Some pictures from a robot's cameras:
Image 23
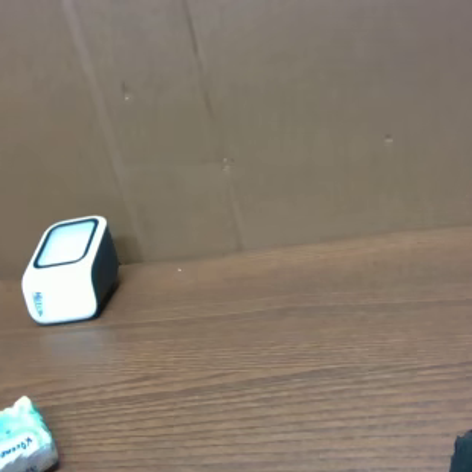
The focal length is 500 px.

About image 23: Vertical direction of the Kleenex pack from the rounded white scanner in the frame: down
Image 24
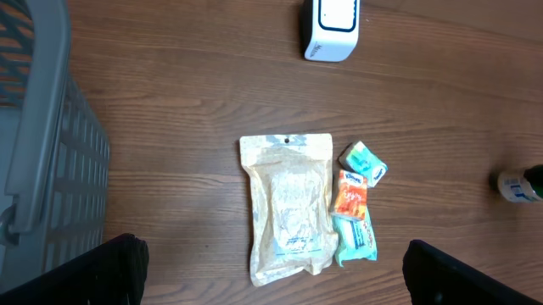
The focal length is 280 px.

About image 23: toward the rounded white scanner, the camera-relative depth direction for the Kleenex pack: farther
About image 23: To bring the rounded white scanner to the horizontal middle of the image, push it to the right.
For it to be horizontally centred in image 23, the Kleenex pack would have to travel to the right.
